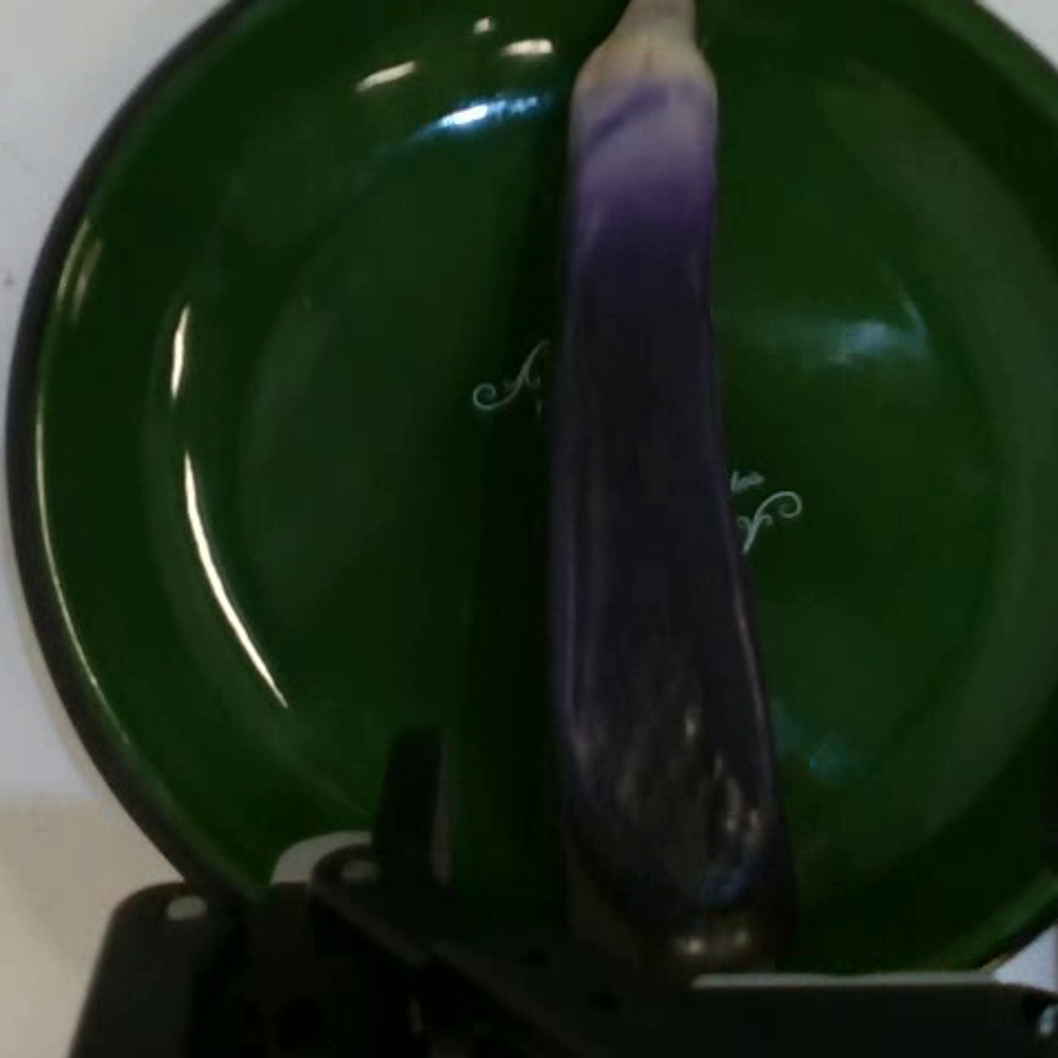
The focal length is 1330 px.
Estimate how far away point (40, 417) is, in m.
0.241
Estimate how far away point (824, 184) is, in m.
0.287
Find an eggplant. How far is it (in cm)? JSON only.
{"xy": [660, 665], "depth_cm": 21.8}
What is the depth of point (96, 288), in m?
0.253
